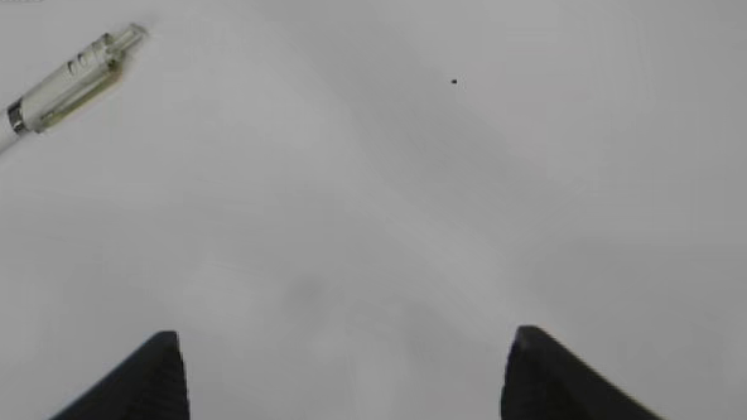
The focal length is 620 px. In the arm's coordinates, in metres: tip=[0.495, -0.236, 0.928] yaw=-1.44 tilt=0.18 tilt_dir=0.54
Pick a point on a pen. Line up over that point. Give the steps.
Pen: pixel (94, 70)
Going straight down, the gripper lands at: (358, 191)
Gap right in the image ≈ -0.103 m
Gap up in the image ≈ 0.048 m
Image right, in the arm's axes = (cos(yaw), sin(yaw)) = (cos(-1.44), sin(-1.44)) = (0.130, -0.991)
Image up, in the arm's axes = (-sin(yaw), cos(yaw)) = (0.991, 0.130)
Move = gap right × image right + gap up × image up = -0.103 × (0.130, -0.991) + 0.048 × (0.991, 0.130) = (0.034, 0.108) m
Goal = tip + move = (0.495, -0.236) + (0.034, 0.108) = (0.529, -0.128) m
Distance to move = √(0.034² + 0.108²) = 0.113 m
Already lined up (within 0.02 m)? 0.113 ≥ 0.02, so no
